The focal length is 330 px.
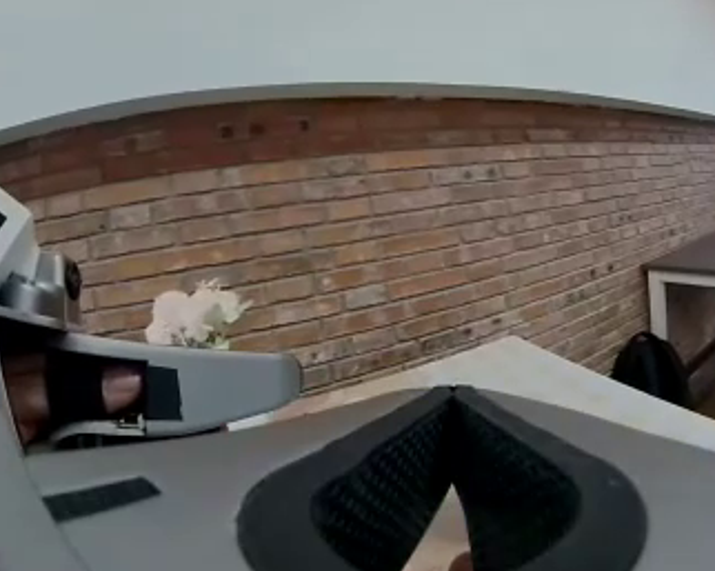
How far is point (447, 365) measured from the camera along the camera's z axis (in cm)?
76.1

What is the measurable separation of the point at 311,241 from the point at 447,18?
2.303 feet

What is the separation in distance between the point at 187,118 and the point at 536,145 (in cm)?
104.5

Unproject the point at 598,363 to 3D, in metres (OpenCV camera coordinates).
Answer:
(0.917, 0.348, 1.103)

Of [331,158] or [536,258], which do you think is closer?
[331,158]

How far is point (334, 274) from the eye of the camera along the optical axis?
0.895 meters

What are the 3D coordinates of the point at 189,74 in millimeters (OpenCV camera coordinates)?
(-391, -432, 644)

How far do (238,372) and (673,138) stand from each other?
6.443 ft

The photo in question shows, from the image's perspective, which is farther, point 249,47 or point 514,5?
point 514,5

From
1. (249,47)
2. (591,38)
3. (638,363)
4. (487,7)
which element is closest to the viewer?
(249,47)

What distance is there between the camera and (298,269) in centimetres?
88.0

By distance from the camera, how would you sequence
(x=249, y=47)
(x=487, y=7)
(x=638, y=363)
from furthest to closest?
(x=638, y=363) > (x=487, y=7) > (x=249, y=47)

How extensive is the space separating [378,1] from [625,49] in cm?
99.3

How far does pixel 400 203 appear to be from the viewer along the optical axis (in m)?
0.896

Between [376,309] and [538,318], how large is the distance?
55.6 cm

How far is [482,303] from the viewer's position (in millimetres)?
977

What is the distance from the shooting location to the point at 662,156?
105.9 centimetres

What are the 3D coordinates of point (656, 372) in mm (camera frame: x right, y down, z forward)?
(1103, 394, 966)

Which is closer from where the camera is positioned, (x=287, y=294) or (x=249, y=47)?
(x=249, y=47)

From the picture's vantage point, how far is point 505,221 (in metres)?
0.955

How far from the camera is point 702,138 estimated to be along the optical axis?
3.646ft

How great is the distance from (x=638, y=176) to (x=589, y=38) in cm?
64.4

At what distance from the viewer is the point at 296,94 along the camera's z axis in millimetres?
743
